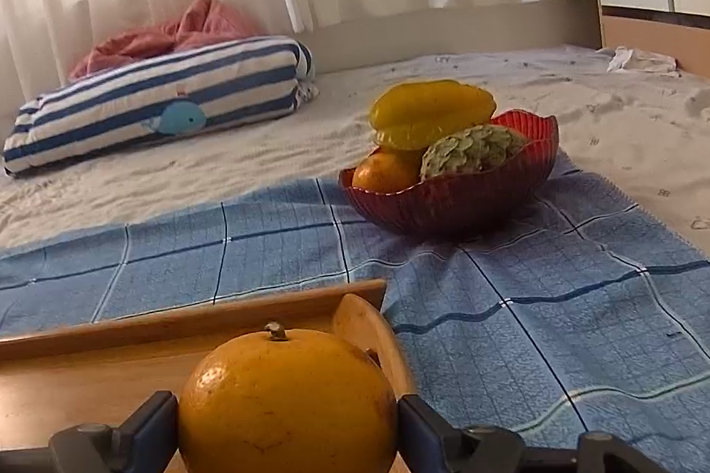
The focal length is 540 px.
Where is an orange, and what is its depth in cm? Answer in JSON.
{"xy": [287, 418], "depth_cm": 11.5}
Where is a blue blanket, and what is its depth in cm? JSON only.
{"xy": [553, 328], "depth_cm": 29.9}
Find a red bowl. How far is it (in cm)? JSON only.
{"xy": [462, 205], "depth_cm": 41.2}
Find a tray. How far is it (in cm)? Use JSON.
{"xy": [18, 389], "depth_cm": 35.2}
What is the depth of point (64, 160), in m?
1.116
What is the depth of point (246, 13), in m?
1.451
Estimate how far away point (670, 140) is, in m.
0.542
